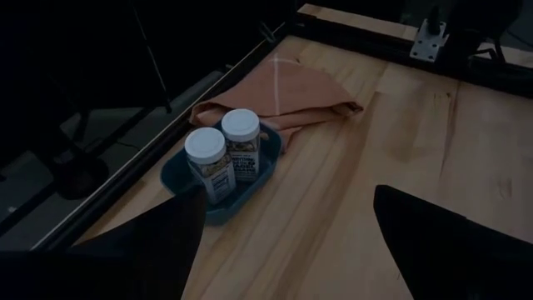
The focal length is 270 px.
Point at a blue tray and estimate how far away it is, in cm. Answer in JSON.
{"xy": [178, 180], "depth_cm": 36.7}
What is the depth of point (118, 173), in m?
0.39
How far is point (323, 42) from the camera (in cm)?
65.3
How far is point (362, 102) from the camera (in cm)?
50.9
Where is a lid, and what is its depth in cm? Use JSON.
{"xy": [241, 119], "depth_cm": 32.4}
